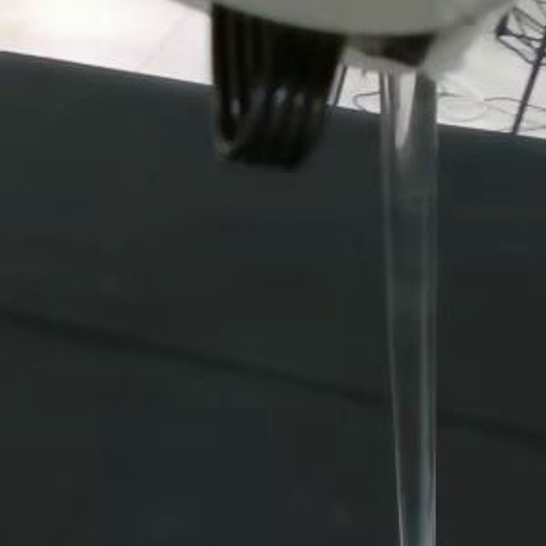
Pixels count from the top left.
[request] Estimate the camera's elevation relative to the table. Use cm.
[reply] 37.4 centimetres
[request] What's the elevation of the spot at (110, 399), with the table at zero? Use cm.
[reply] 0.0 centimetres
